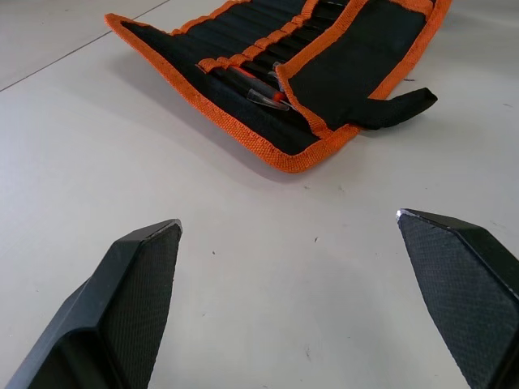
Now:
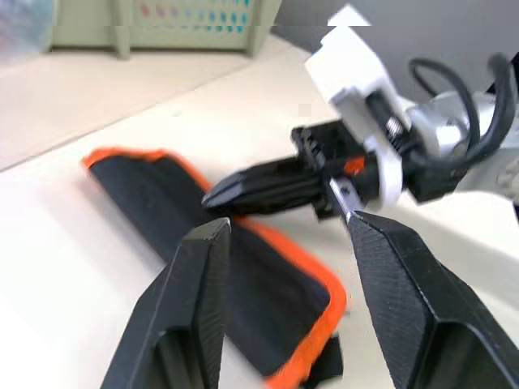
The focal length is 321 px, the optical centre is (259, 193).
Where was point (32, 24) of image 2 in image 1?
out of view
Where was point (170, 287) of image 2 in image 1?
on the gripper
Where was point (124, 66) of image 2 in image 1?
out of view
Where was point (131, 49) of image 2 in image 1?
out of view
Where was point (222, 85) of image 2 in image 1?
out of view
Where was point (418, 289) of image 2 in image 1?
on the gripper
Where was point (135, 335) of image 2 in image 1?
on the gripper
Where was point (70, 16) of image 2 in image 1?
out of view
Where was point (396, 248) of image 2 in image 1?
on the gripper
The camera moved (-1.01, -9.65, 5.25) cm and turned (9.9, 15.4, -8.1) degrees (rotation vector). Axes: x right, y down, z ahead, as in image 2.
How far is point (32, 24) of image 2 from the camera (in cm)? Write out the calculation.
In image 1: out of view, so can't triangulate
Depth by eye ≈ 27.1 cm
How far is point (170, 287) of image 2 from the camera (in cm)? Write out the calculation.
In image 1: it moves with the camera, so can't triangulate
Depth by eye ≈ 6.3 cm
